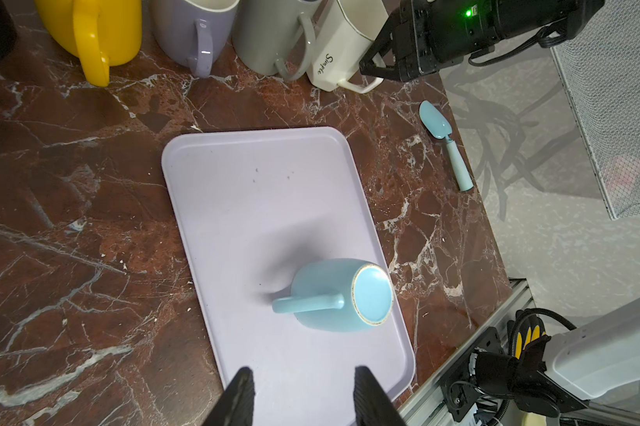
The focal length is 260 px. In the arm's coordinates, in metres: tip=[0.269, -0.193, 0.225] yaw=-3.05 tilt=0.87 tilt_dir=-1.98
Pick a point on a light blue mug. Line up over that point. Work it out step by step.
Light blue mug: pixel (337, 297)
Where the gripper would land: (199, 336)
Offset right in the image ≈ 0.107 m
Offset up in the image ≈ 0.035 m
Image right, in the arm's axes = (cos(yaw), sin(yaw)) = (cos(-3.05), sin(-3.05)) = (-0.996, -0.091)
Image up, in the arm's axes = (-sin(yaw), cos(yaw)) = (0.091, -0.996)
Move = offset right × image right + offset up × image up = 0.107 × (-0.996, -0.091) + 0.035 × (0.091, -0.996) = (-0.103, -0.045) m
Goal = tip + move = (0.269, -0.193) + (-0.103, -0.045) = (0.166, -0.238) m
Length of the move = √((-0.103)² + (-0.045)²) = 0.112 m
Lined up before moving (within 0.02 m)? 0.112 ≥ 0.02, so no
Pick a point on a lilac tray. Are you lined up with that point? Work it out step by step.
Lilac tray: pixel (255, 202)
Where the gripper would land: (199, 336)
Offset right in the image ≈ 0.051 m
Offset up in the image ≈ 0.146 m
Image right, in the arm's axes = (cos(yaw), sin(yaw)) = (cos(-3.05), sin(-3.05)) = (-0.996, -0.091)
Image up, in the arm's axes = (-sin(yaw), cos(yaw)) = (0.091, -0.996)
Move = offset right × image right + offset up × image up = 0.051 × (-0.996, -0.091) + 0.146 × (0.091, -0.996) = (-0.038, -0.150) m
Goal = tip + move = (0.269, -0.193) + (-0.038, -0.150) = (0.231, -0.343) m
Length of the move = √((-0.038)² + (-0.150)²) = 0.155 m
Lined up (within 0.02 m)? 0.155 ≥ 0.02, so no
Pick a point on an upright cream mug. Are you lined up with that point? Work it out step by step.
Upright cream mug: pixel (340, 49)
Where the gripper would land: (199, 336)
Offset right in the image ≈ 0.122 m
Offset up in the image ≈ 0.326 m
Image right, in the arm's axes = (cos(yaw), sin(yaw)) = (cos(-3.05), sin(-3.05)) = (-0.996, -0.091)
Image up, in the arm's axes = (-sin(yaw), cos(yaw)) = (0.091, -0.996)
Move = offset right × image right + offset up × image up = 0.122 × (-0.996, -0.091) + 0.326 × (0.091, -0.996) = (-0.092, -0.336) m
Goal = tip + move = (0.269, -0.193) + (-0.092, -0.336) = (0.177, -0.529) m
Length of the move = √((-0.092)² + (-0.336)²) = 0.348 m
Lined up (within 0.02 m)? 0.348 ≥ 0.02, so no
